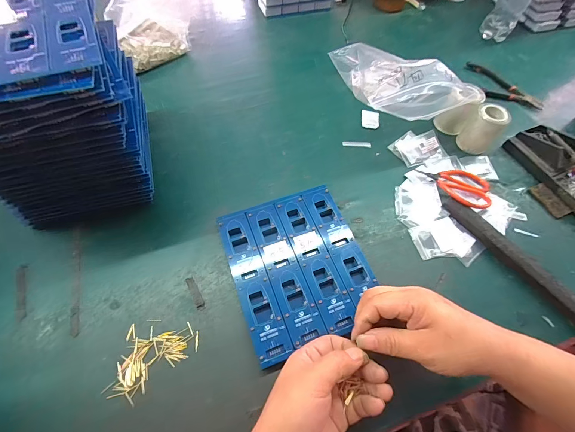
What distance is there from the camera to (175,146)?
45.7cm

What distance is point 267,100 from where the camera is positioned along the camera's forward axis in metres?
0.525

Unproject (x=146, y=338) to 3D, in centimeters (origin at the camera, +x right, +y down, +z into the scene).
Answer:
(-15.8, 13.7, 32.9)

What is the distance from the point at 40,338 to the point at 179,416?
0.589 ft

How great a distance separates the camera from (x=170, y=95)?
1.736 feet

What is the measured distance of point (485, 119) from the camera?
1.444ft

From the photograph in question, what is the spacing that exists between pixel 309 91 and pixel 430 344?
1.489 ft

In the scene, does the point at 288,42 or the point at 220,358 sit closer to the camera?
the point at 220,358

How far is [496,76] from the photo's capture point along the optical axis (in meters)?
0.573

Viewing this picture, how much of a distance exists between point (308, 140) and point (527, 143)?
348 mm

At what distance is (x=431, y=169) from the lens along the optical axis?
18.01 inches

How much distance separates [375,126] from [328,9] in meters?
0.396

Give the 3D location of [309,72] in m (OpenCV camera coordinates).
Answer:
(0.043, -0.279, 0.571)

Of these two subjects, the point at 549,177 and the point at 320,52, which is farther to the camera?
the point at 320,52

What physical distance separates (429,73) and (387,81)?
0.181 feet

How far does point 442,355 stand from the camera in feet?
0.798

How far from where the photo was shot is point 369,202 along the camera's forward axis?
1.406ft

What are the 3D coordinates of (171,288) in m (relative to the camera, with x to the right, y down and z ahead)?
(-0.142, 0.088, 0.357)

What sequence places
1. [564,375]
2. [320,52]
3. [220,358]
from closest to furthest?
[564,375] < [220,358] < [320,52]

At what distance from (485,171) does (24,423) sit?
2.168 feet

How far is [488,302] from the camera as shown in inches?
14.41

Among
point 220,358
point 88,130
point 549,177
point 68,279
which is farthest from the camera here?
point 549,177

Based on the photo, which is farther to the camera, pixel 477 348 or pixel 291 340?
pixel 291 340
